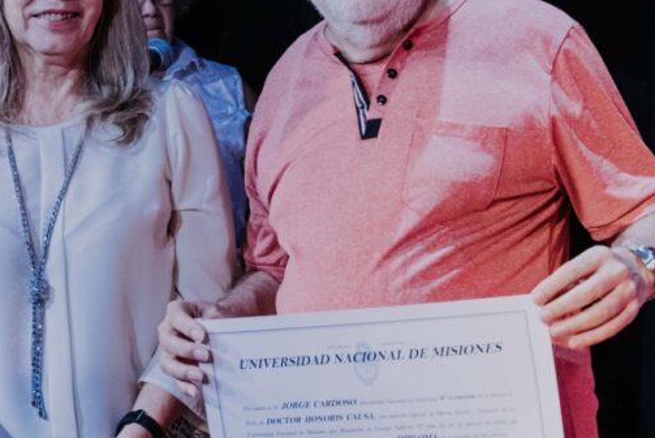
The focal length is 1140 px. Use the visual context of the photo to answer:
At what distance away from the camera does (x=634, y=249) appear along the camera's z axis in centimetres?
125

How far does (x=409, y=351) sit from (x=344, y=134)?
30 centimetres

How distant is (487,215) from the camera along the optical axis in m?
1.33

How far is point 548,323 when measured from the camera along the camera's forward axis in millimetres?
1163

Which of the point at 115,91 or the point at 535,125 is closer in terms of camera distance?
the point at 535,125

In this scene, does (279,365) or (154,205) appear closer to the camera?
(279,365)

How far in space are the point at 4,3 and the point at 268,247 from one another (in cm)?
51

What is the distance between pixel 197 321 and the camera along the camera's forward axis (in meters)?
1.32

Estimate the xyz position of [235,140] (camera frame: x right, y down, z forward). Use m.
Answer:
(-0.18, -0.16, 2.25)

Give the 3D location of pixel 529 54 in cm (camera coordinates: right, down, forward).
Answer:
(24, -19, 134)

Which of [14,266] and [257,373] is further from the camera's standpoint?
[14,266]

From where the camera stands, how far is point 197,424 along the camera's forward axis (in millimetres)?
1552

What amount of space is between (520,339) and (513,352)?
0.02 metres

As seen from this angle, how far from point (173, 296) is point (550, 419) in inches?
23.7

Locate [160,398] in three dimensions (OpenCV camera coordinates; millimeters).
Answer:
(-216, 230, 1480)

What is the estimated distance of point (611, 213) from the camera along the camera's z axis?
1.32 metres

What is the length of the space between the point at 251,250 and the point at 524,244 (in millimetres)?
392

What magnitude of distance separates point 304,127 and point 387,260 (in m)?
0.21

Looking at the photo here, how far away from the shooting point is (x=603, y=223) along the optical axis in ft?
4.38

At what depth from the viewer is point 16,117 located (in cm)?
160

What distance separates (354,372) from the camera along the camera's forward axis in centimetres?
124
